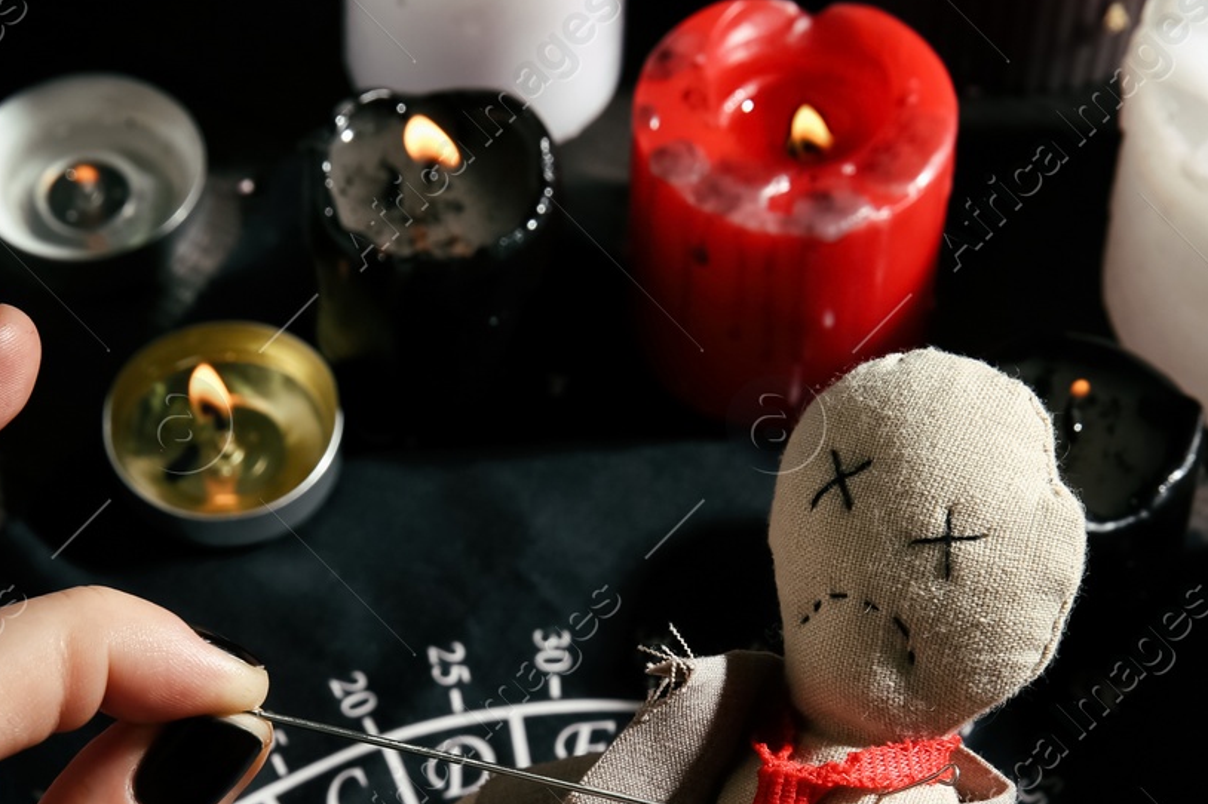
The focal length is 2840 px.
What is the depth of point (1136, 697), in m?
0.481
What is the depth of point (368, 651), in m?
0.490
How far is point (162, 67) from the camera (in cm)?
55.8
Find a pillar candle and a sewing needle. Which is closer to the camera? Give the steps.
Pillar candle: pixel (787, 196), depth ≈ 47.2 cm
Sewing needle: pixel (491, 769), depth ≈ 37.4 cm
Compare the depths: 37.4 < 47.2
Closer: sewing needle
